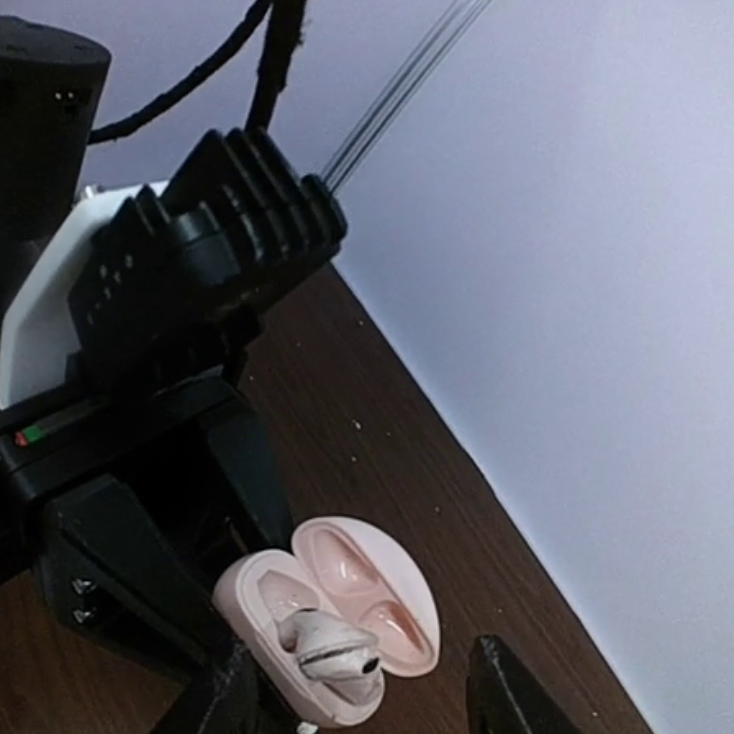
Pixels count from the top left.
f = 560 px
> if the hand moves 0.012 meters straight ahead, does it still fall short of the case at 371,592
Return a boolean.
true
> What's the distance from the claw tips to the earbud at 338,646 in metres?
0.014 meters
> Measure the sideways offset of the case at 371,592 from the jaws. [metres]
0.002 meters right
